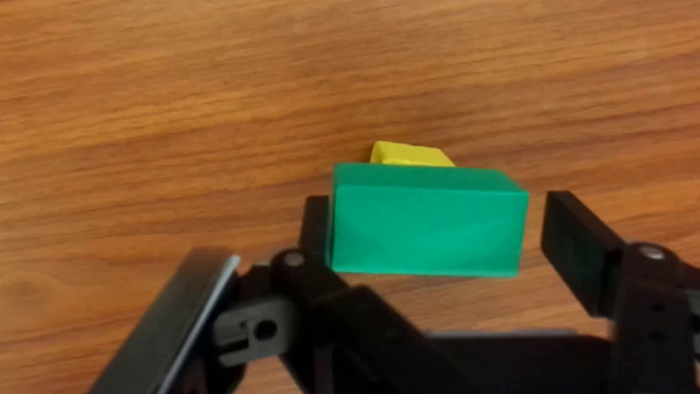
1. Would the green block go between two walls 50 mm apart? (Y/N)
Y.
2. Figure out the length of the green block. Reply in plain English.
Estimated 58 mm.
